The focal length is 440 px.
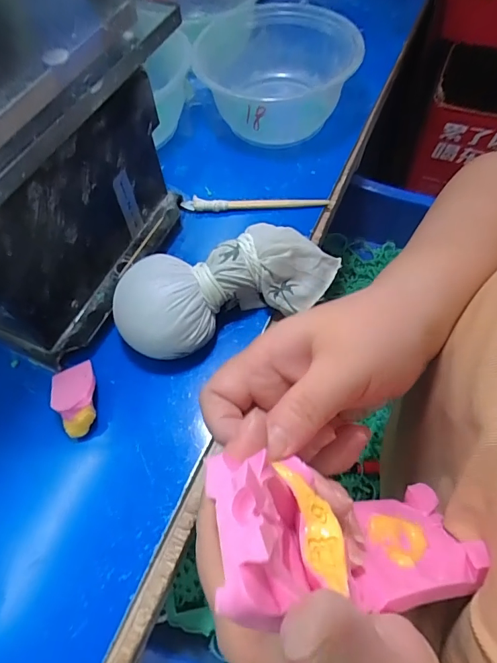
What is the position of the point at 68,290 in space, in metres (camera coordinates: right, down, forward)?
(-0.112, -0.026, 0.270)

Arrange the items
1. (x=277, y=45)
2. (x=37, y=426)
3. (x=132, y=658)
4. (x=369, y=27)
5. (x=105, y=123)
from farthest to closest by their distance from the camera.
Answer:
1. (x=369, y=27)
2. (x=277, y=45)
3. (x=37, y=426)
4. (x=105, y=123)
5. (x=132, y=658)

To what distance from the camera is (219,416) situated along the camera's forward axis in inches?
7.73

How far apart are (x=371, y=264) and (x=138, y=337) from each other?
30.1 centimetres

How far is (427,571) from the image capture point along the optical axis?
0.600 ft

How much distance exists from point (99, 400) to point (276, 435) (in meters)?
0.141

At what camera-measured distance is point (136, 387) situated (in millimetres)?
274

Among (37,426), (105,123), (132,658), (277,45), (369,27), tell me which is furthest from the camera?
(369,27)

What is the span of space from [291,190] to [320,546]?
10.79 inches

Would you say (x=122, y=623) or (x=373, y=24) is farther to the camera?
(x=373, y=24)

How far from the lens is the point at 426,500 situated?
22.0 centimetres

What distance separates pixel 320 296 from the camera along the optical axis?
29.0cm

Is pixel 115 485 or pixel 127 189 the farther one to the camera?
pixel 127 189

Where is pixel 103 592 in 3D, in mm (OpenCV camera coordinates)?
(-73, 131, 223)

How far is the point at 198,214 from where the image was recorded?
13.44 inches

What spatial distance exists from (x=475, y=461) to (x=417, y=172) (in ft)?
1.764

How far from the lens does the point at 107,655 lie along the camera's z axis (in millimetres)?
212

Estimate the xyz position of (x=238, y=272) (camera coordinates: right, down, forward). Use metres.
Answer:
(-0.006, -0.037, 0.268)

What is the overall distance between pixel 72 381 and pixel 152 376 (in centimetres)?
4.7

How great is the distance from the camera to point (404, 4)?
487mm

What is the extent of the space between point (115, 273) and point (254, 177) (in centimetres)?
14.3

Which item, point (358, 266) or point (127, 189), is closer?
point (127, 189)

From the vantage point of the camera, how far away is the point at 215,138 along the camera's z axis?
1.275 ft
